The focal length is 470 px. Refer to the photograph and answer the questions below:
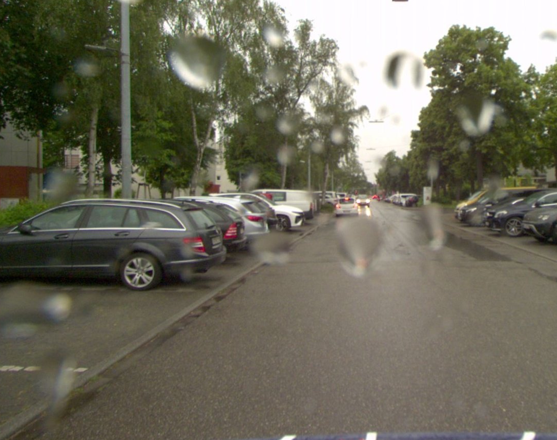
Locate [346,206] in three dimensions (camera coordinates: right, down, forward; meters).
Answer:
(5.23, -1.00, 33.99)

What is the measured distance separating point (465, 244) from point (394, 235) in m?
3.67

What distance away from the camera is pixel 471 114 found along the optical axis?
28983 millimetres

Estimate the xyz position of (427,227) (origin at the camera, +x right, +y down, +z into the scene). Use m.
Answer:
(7.78, 0.40, 23.06)

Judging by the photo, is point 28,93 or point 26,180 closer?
point 28,93

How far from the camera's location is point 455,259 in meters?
11.5

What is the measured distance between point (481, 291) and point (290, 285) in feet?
11.7

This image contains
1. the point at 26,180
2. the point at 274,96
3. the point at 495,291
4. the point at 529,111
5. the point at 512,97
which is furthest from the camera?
the point at 274,96

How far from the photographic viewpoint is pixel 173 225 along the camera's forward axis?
8.15m

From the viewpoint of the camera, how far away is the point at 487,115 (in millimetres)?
27869

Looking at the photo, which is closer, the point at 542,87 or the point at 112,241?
the point at 112,241

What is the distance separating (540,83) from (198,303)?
28014 millimetres

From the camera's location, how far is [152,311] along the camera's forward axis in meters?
7.40

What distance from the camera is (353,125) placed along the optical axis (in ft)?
126

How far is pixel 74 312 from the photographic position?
7.43m

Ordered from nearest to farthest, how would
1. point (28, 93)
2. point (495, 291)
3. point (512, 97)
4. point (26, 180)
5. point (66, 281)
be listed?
point (495, 291) → point (66, 281) → point (28, 93) → point (512, 97) → point (26, 180)

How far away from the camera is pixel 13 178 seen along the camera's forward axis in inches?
1379

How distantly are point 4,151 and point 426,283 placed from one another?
36.4 meters

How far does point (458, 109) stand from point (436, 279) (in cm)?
2357

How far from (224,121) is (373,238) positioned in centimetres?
1909

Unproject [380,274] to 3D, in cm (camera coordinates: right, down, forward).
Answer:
(224, 117, 967)

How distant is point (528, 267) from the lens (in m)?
10.1

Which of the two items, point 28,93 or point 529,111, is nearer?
point 28,93
